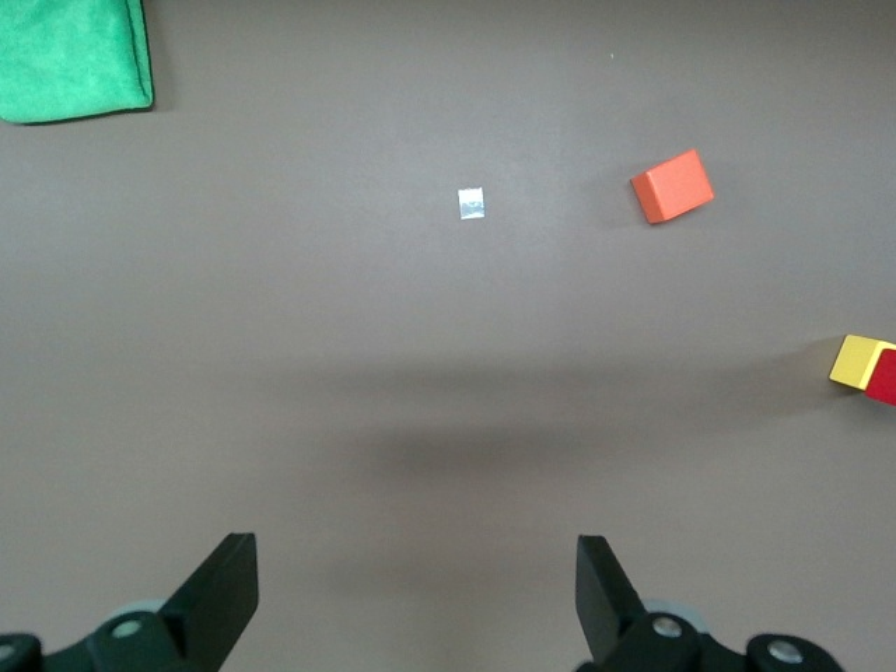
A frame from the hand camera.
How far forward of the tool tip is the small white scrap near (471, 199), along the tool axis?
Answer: 0.400 m
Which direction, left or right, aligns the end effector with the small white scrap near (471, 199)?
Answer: right
